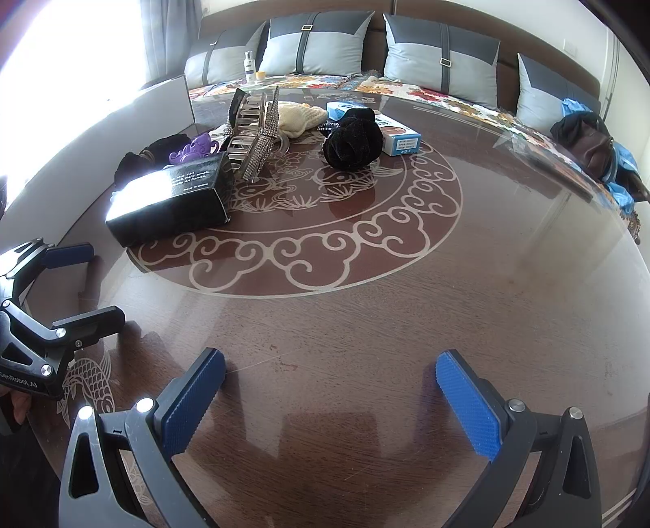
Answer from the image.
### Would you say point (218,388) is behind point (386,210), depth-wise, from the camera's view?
nope

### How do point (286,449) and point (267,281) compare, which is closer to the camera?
point (286,449)

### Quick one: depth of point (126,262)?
15.1 cm

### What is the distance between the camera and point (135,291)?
13.5 cm

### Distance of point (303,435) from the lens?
9.4 cm

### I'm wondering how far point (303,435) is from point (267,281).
8.5 cm

